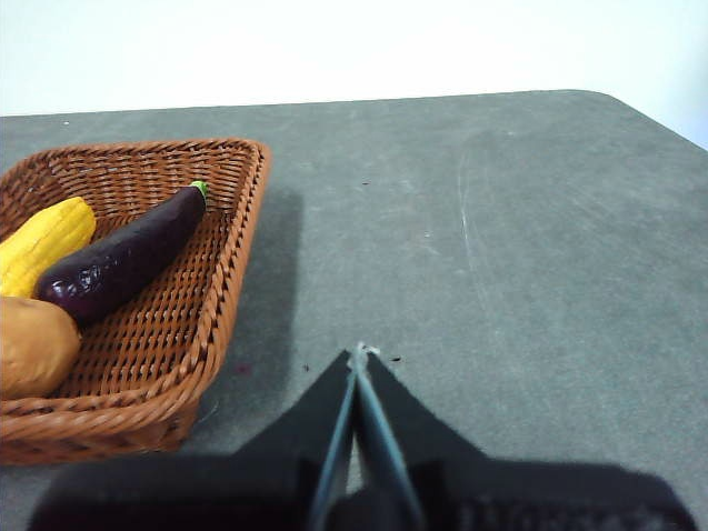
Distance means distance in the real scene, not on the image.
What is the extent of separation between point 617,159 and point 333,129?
32.5 centimetres

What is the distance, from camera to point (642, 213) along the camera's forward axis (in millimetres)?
428

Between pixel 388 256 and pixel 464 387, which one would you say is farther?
pixel 388 256

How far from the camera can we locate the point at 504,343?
0.303 metres

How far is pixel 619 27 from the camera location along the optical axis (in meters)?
0.676

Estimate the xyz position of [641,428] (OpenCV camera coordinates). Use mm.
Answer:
(145, 82, 251)

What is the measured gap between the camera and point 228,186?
0.413m

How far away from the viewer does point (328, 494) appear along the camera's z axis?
8.2cm

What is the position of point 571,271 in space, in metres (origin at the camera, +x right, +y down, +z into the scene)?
(0.158, 0.004, 0.363)

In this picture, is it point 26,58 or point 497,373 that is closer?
point 497,373

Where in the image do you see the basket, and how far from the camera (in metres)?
(237, 237), 0.285 metres

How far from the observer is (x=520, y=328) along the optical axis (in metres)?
0.314

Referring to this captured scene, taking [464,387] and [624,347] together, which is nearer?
[464,387]

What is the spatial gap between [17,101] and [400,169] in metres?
0.540

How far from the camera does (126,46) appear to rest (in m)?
0.650

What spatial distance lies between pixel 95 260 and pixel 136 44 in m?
0.475

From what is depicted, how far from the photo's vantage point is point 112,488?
0.174 feet

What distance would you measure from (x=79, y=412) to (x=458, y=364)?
0.628ft
